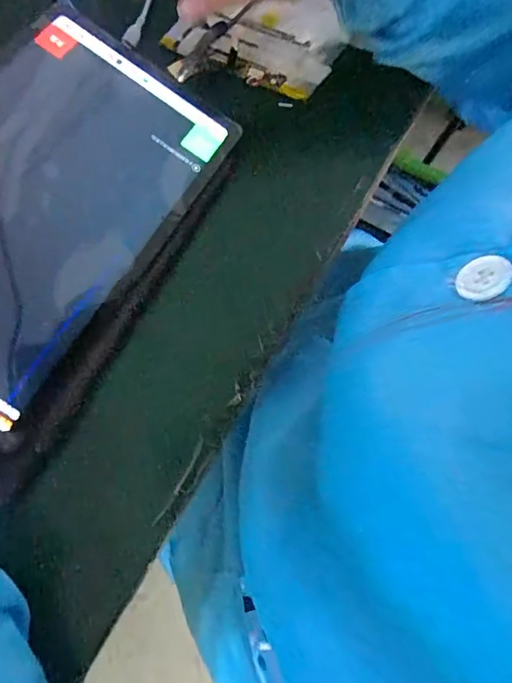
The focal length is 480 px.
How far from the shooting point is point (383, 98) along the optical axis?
13.28 inches

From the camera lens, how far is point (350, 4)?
0.301 m

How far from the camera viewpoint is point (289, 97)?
1.097 ft

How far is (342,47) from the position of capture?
35.3cm

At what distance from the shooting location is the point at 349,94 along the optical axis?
0.338 metres

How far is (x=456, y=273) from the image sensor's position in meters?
0.206

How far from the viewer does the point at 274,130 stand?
1.050 ft

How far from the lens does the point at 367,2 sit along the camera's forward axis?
29.4 centimetres

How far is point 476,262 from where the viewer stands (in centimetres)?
20.1
